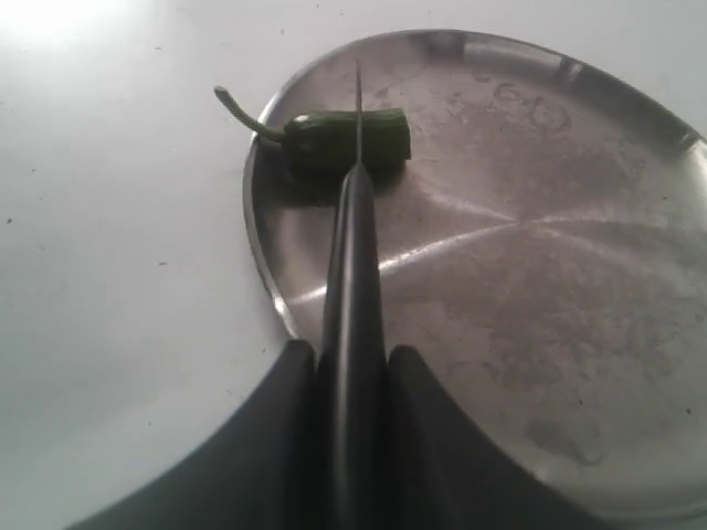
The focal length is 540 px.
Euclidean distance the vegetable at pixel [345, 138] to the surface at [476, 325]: 0.096 meters
